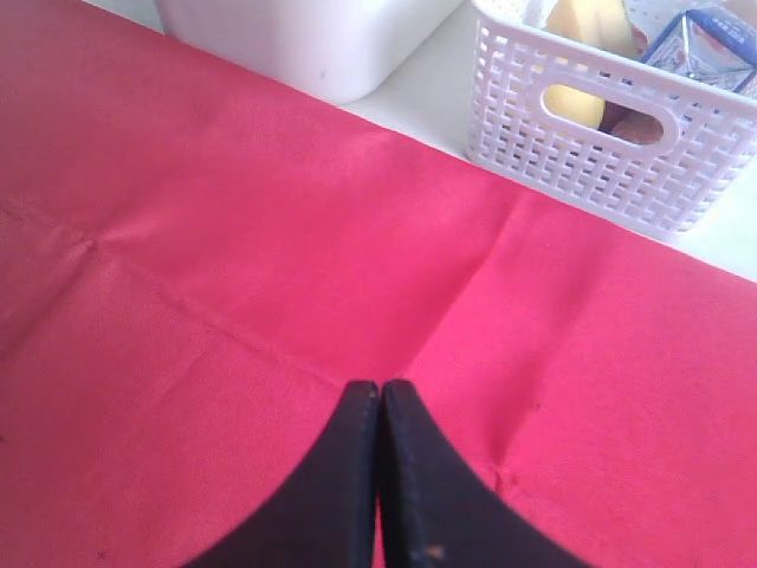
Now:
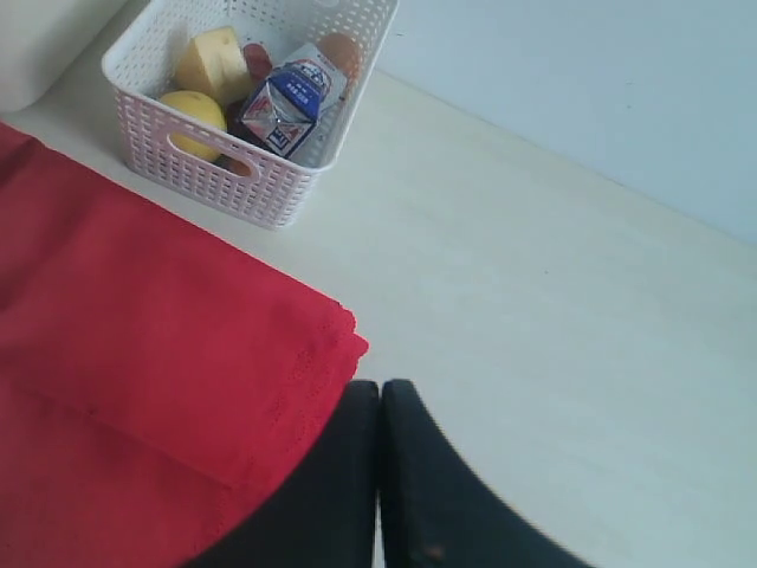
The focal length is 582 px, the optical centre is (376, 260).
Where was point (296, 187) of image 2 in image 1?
[739, 153]
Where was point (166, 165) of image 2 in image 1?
[524, 145]
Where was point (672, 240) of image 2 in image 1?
out of view
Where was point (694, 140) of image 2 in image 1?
out of view
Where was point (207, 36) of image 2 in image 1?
out of view
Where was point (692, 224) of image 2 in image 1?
out of view
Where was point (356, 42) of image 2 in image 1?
out of view
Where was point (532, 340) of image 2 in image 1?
out of view
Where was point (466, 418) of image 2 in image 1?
out of view
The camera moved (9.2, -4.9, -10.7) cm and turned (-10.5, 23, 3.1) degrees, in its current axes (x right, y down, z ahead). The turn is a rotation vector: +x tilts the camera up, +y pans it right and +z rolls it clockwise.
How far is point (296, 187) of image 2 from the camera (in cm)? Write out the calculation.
Same point in image 1: (739, 153)
Lens distortion: small
With the camera's turn undone = (739, 153) rotated by (10.5, -23, -3.1) degrees = (469, 49)
Shift in x = 469 - 296 = 173 px
Pixels from centre = 469 - 376 = 93 px
Depth = (focal length * move right - pixels from centre * move ahead) / shift = (582 * 9.2 - 93 * (-10.7)) / 173 = (5354.4 - (-995.1)) / 173 = 6349.5 / 173 = 36.7 cm
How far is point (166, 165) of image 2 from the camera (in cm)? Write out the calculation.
Same point in image 1: (524, 145)
Lens distortion: small
With the camera's turn undone = (524, 145) rotated by (10.5, -23, -3.1) degrees = (278, 29)
Shift in y = 29 - 165 = -136 px
Pixels from centre = 29 - 260 = -231 px
Depth = (focal length * move down - pixels from centre * move ahead) / shift = (582 * (-4.9) - (-231) * (-10.7)) / (-136) = (-2851.8 - 2471.7) / (-136) = -5323.5 / (-136) = 39.1 cm
